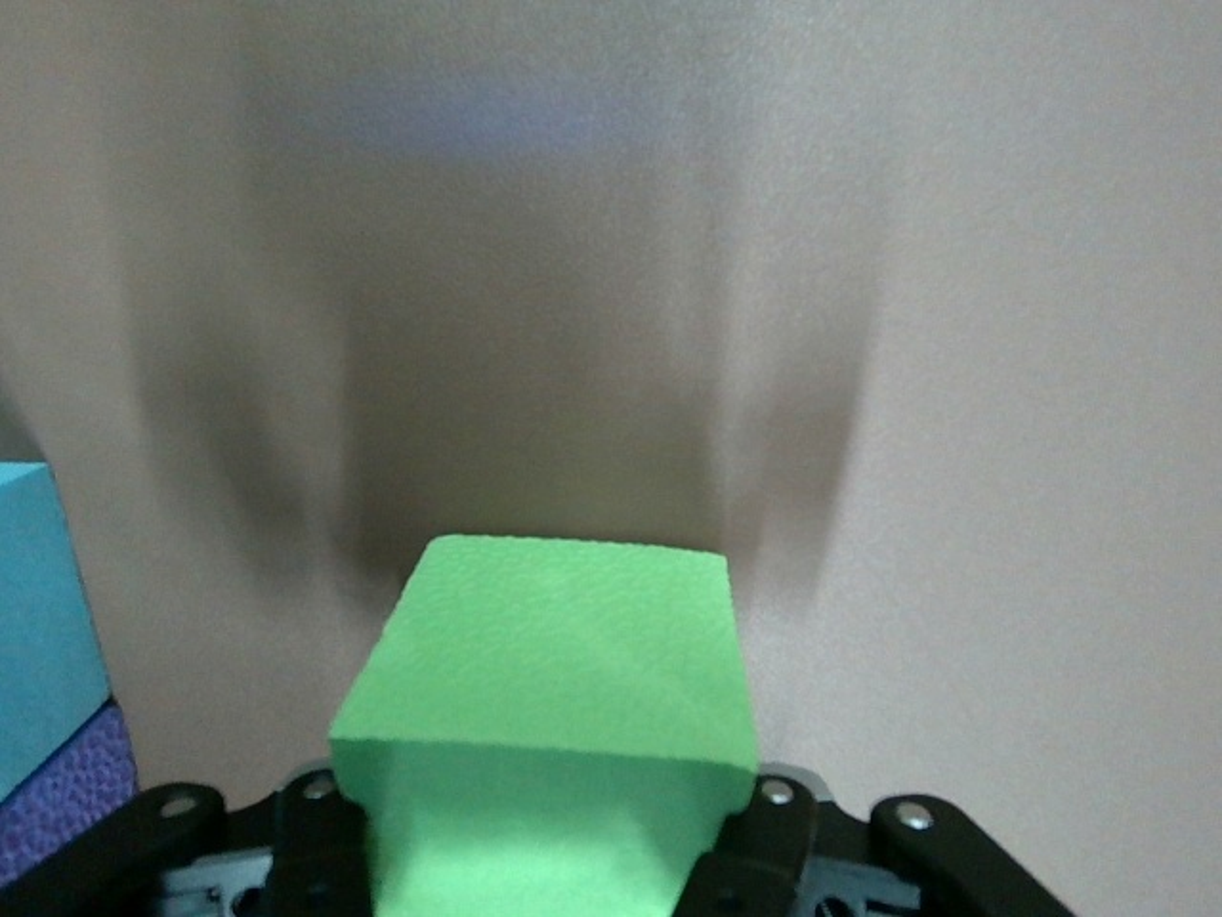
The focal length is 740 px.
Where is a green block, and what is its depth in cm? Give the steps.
Position in the image: (545, 734)
Endpoints: (333, 726), (753, 726)
Span in the image = 753 - 333 = 420 px
Physical span ≈ 5.9 cm
Distance = focal length * physical span / span in the image = 740 * 5.9 / 420 = 10.4 cm
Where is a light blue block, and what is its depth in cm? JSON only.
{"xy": [52, 673], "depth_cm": 15.5}
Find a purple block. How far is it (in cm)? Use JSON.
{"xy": [86, 778], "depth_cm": 16.5}
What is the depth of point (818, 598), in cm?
16.0
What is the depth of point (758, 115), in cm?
13.0
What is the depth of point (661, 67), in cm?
12.7
